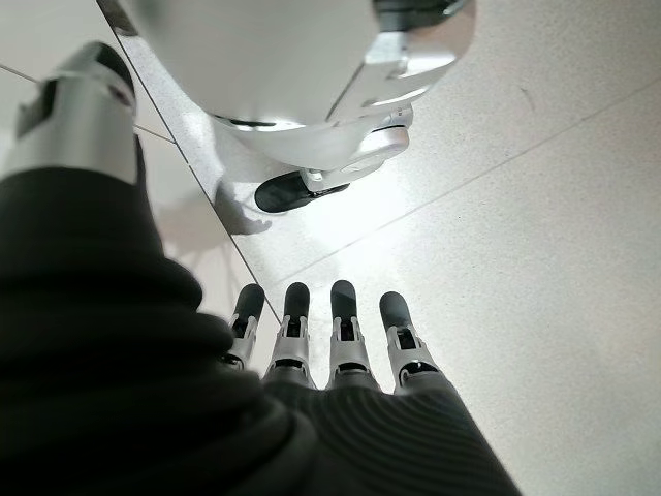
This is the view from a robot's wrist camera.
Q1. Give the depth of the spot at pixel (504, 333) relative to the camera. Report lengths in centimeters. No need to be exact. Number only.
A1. 59

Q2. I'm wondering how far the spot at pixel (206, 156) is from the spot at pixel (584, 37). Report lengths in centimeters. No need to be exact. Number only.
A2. 69

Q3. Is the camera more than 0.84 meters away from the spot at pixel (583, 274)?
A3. No.

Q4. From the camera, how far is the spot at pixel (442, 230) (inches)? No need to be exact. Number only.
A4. 22

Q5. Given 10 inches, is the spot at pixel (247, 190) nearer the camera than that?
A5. No.

